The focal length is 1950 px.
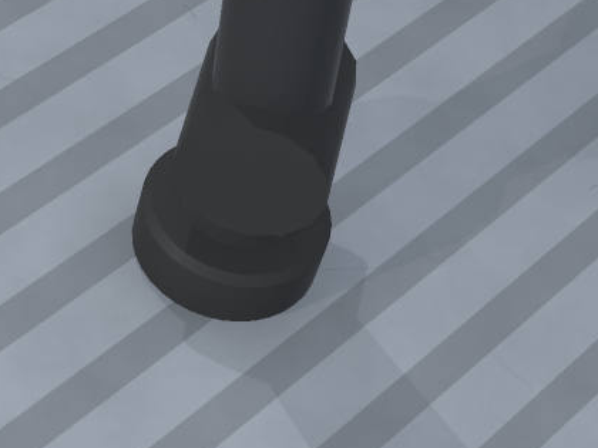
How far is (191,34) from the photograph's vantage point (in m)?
1.03

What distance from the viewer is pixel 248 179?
33.43 inches

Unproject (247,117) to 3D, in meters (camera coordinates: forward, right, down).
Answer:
(0.827, -0.022, -0.045)

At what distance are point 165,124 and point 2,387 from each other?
18.5 cm

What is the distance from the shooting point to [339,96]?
86.6cm

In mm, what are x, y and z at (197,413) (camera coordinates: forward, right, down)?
(882, -46, 86)

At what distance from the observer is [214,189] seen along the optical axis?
858mm

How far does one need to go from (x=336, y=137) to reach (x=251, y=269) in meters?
0.08

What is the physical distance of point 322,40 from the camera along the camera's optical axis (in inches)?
31.76

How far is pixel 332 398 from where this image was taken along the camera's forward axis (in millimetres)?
905

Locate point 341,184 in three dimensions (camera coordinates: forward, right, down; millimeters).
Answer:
(990, 21, -20)

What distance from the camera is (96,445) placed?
858 millimetres

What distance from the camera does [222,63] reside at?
831mm

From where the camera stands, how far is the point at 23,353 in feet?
2.89
